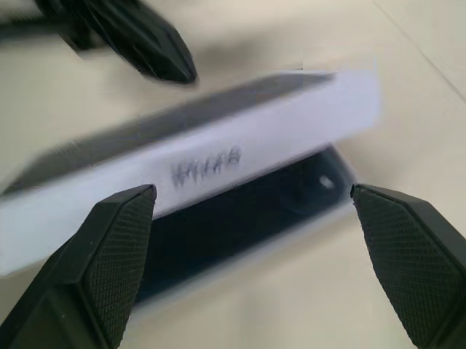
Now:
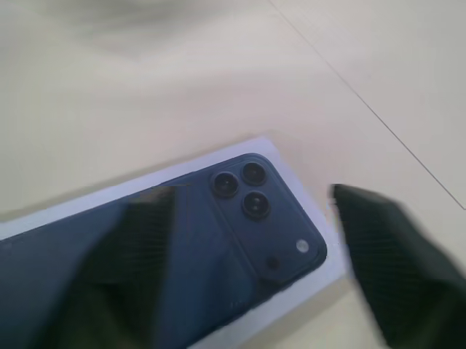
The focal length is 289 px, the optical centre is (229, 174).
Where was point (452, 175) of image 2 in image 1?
out of view
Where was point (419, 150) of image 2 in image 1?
out of view
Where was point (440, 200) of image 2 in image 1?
out of view
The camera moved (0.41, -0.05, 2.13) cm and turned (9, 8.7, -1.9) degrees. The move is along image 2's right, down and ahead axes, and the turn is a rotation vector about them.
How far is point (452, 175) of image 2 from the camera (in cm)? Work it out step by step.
In image 1: out of view, so can't triangulate
Depth by eye ≈ 22.3 cm
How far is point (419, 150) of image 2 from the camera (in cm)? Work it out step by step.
In image 1: out of view, so can't triangulate
Depth by eye ≈ 23.4 cm
